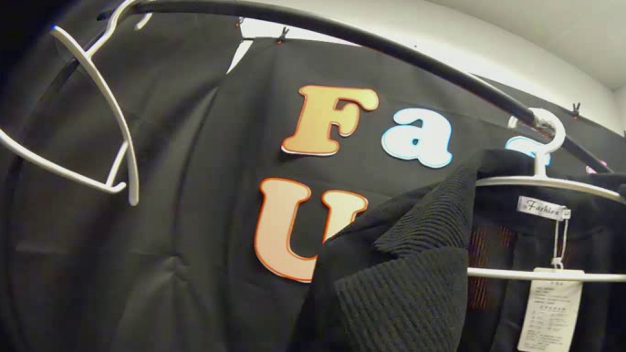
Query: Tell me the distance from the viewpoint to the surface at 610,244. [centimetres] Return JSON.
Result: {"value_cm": 14.3}
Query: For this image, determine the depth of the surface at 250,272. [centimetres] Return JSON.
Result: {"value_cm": 83.1}
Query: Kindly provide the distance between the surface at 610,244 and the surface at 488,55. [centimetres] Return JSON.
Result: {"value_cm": 186.8}
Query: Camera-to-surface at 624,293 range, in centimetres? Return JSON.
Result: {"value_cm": 11.1}
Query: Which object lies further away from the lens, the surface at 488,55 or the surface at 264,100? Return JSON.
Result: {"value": "surface at 488,55"}
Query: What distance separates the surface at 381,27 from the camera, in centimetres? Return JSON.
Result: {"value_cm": 157.5}
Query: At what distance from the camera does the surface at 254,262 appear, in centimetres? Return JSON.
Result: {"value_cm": 83.7}
